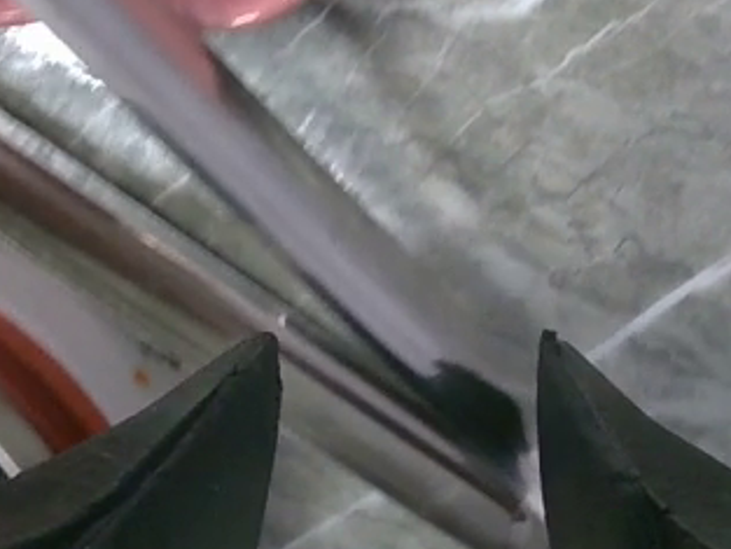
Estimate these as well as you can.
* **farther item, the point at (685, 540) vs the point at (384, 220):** the point at (384, 220)
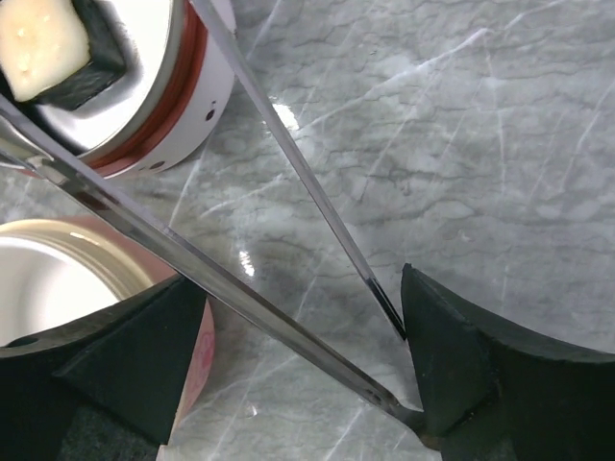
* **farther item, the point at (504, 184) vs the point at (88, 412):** the point at (504, 184)
